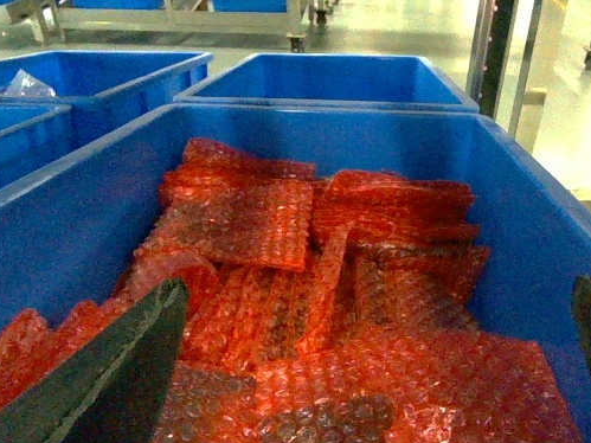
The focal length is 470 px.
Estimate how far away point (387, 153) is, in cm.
52.2
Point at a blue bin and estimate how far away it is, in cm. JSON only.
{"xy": [281, 79], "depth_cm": 96.2}
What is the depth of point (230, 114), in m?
0.510
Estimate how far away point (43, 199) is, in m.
0.294
